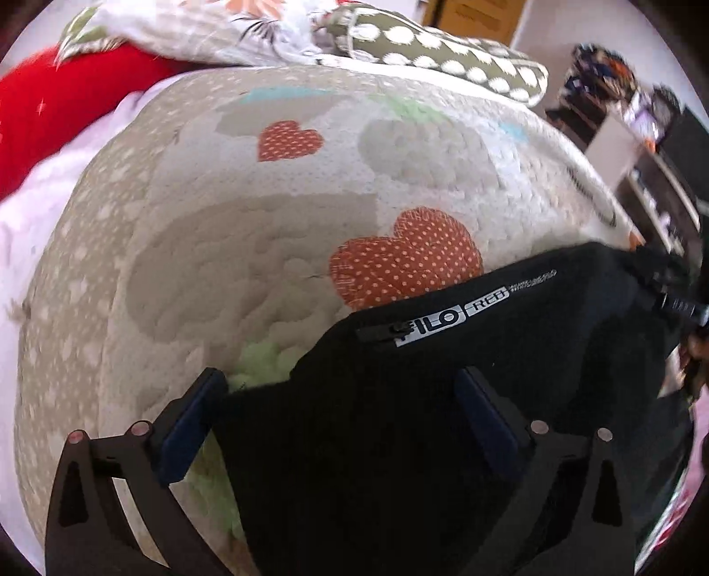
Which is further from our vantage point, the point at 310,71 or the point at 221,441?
the point at 310,71

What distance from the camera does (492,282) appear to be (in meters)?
0.141

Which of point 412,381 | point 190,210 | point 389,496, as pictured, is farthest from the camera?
point 190,210

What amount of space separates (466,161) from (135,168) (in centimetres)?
26.8

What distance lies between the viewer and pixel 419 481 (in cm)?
9.0

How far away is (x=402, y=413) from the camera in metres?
0.105

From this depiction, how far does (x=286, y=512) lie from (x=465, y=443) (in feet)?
0.269

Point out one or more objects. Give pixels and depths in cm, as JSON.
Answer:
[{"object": "quilt", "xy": [266, 248], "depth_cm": 13.7}]

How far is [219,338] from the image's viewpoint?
113 millimetres

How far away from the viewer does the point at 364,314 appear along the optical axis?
12.5 cm

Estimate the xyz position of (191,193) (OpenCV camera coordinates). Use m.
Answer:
(-0.094, -0.061, 0.147)

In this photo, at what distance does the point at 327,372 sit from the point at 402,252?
0.076m

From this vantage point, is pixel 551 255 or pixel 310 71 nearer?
pixel 551 255

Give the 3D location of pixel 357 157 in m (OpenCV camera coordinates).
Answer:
(0.012, -0.093, 0.176)

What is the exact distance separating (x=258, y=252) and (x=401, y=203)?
93mm

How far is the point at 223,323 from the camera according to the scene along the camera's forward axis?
117 mm

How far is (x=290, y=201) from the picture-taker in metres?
0.153

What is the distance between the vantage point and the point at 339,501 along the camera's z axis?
8.4 centimetres
